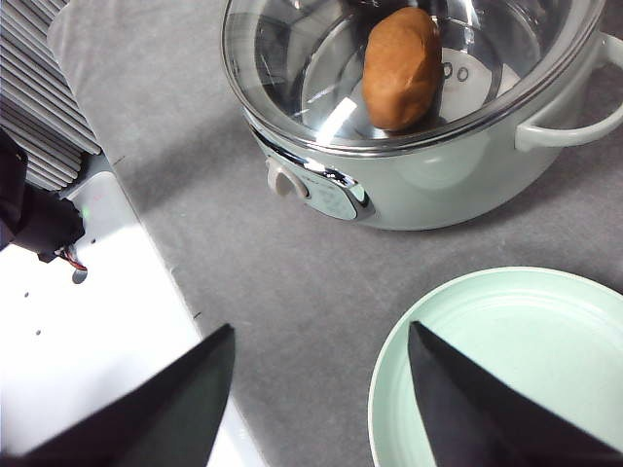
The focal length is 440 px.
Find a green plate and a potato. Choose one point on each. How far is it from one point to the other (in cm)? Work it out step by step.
Green plate: at (543, 328), depth ≈ 30.3 cm
Potato: at (403, 53), depth ≈ 30.1 cm
Gap in the image plane ≈ 21.1 cm
Depth gap = 30.3 - 30.1 = 0.2 cm
Straight-line distance = √(gap in the image plane² + depth gap²) = √(21.1² + 0.2²) = 21.1 cm
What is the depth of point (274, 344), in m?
0.367
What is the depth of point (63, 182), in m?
1.527
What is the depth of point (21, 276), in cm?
48.8
